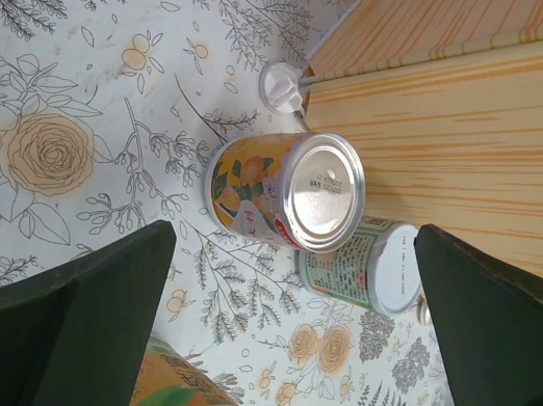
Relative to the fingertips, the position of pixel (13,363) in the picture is lower.
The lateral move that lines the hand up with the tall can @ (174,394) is 46 mm left.
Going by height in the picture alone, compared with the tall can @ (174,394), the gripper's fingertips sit higher.
